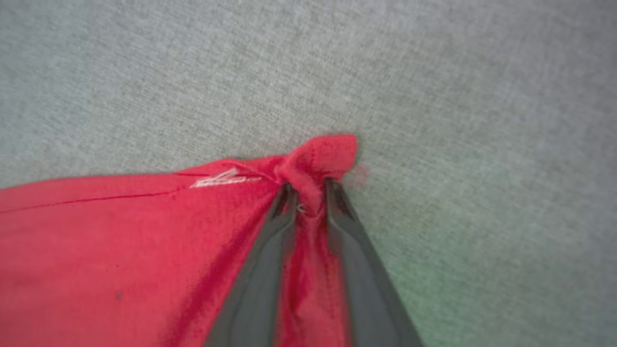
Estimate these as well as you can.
Along the camera's viewing axis, the garment at <120, 241> is 9 centimetres out.
The distance of the garment at <120, 241> from point <470, 272> is about 14 centimetres.
In the real scene, point <441, 250> and point <248, 139> are separated by 9 centimetres, point to point.
Relative to the camera, point <223, 237> sits at a depth of 9 centimetres.
Point <441, 250> has a depth from the camera of 9 centimetres.
The camera's distance to point <397, 167> comes out to 9 centimetres.
The z-distance from the camera to point <470, 272> is 9 centimetres.
